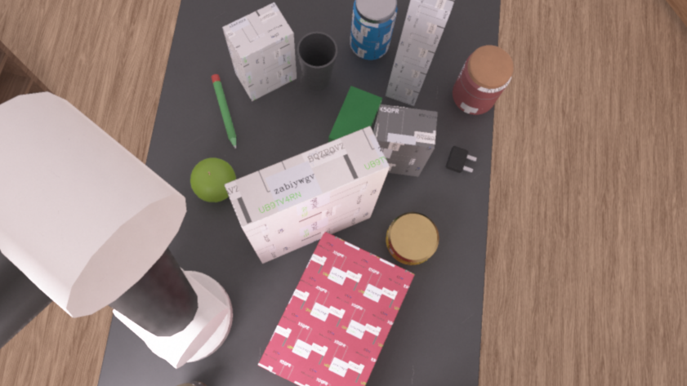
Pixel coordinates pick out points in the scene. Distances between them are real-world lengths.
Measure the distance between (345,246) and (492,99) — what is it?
357 millimetres

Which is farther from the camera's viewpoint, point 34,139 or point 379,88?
point 379,88

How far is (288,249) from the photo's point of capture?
984 mm

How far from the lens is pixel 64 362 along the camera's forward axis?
1.599m

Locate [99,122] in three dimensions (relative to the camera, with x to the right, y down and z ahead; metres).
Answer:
(-0.712, -0.205, 1.777)

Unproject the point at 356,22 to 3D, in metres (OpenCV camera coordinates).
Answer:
(0.022, -0.285, 1.012)

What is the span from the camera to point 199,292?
847 millimetres

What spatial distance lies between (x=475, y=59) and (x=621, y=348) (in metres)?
1.095

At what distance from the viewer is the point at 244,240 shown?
101.3cm

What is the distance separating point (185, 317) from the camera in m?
0.764

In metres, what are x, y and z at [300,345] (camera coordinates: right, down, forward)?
(-0.065, 0.231, 0.917)

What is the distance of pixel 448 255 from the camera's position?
3.351 ft

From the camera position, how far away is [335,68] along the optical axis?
3.617 ft

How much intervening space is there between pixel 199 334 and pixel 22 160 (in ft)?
1.618

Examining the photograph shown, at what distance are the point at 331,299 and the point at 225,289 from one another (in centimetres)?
18.1

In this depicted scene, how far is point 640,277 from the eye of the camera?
1726 millimetres

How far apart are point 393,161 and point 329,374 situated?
35.1 centimetres

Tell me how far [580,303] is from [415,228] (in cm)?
92.7

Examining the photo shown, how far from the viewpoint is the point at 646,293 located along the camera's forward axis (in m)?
1.714
